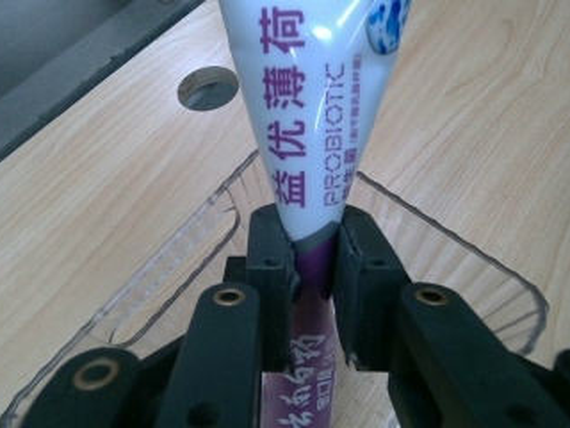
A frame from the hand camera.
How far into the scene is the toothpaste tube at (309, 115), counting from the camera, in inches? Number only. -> 3.0
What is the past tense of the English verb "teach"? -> Taught
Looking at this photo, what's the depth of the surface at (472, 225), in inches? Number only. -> 8.9
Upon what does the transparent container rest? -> A light wood-grain surface
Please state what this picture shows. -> The picture shows a dark gripper holding a white and purple toothpaste tube above a clear container on a wood-grain surface.
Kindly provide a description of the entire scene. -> A dark two-fingered gripper grasps a white and purple tube printed with Chinese characters and the word "PROBIOTIC". Behind it, a clear, ribbed container rests on a light wood-grain surface that has a round hole in it. A dark grey area is visible in the upper left corner.
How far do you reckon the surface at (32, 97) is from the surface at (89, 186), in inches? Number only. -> 48.7
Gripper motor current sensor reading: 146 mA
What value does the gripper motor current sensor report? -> 146 mA
